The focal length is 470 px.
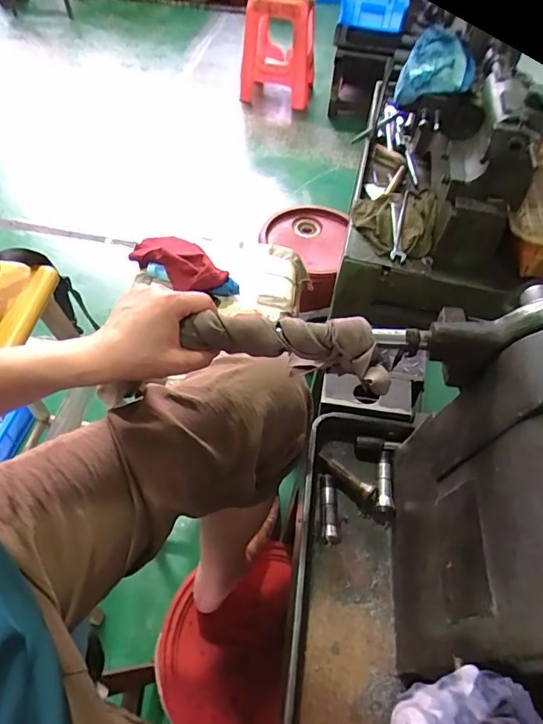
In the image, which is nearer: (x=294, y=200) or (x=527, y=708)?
(x=527, y=708)

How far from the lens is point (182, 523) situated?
119.4 cm

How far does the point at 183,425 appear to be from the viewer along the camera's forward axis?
43.6 centimetres

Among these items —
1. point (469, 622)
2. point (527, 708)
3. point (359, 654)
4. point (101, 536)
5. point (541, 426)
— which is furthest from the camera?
point (359, 654)

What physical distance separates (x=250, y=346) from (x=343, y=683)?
330 millimetres

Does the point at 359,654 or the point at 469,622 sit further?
the point at 359,654

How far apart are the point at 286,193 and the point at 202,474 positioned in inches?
81.88

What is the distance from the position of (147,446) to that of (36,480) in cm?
9.1

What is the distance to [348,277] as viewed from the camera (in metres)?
0.787

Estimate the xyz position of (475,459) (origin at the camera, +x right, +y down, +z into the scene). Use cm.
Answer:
(16.5, 7.9, 38.1)

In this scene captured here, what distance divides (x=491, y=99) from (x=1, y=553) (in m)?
0.766

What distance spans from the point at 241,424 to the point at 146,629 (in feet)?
2.605

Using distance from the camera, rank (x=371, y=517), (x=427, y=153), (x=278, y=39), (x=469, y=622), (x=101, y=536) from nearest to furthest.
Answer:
(x=469, y=622), (x=101, y=536), (x=371, y=517), (x=427, y=153), (x=278, y=39)

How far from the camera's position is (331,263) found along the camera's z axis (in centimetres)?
121.5

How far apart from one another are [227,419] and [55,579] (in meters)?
0.191

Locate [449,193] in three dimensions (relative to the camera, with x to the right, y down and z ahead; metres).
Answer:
(0.268, -0.254, 0.706)

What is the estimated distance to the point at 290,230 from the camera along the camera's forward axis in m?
1.377

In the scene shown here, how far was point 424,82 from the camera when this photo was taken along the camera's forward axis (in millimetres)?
710

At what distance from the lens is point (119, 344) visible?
37.2 centimetres

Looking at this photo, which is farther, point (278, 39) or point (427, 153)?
point (278, 39)

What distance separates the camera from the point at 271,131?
2401 mm

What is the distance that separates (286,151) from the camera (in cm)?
233.3

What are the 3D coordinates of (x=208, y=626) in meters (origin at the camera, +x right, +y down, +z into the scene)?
(-0.098, 0.415, 0.737)
